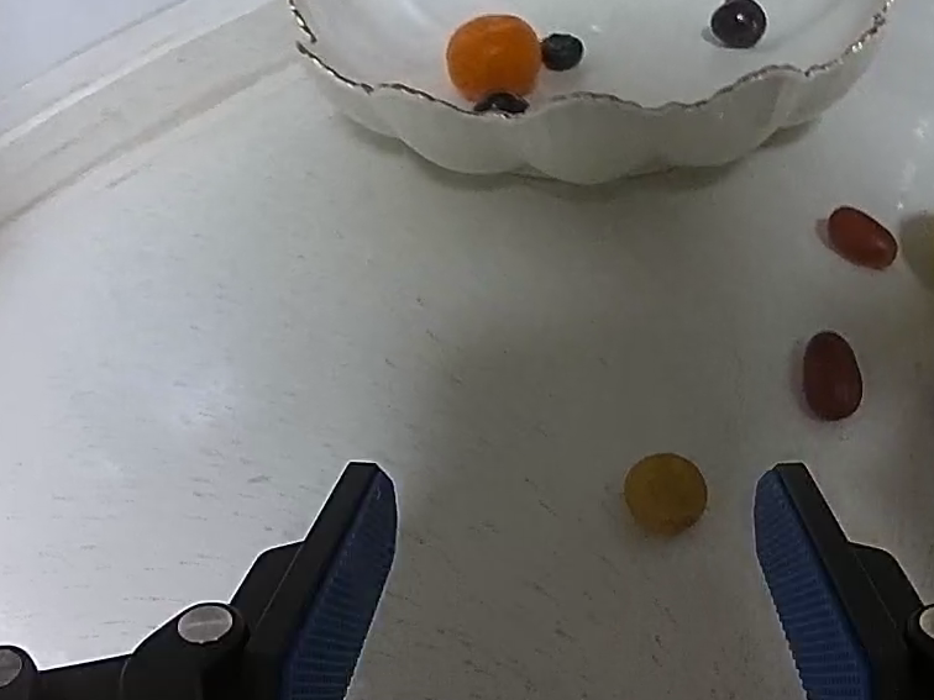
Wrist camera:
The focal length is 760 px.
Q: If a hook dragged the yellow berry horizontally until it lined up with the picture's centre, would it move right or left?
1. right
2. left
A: 2
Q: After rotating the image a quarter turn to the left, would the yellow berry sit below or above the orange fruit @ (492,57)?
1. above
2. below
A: 1
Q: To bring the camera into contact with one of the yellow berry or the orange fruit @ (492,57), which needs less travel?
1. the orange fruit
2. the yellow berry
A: 2
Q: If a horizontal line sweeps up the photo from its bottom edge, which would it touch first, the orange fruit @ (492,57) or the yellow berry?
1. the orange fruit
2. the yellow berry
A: 2
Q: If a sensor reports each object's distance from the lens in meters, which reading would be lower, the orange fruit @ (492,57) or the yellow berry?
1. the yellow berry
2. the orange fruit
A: 1
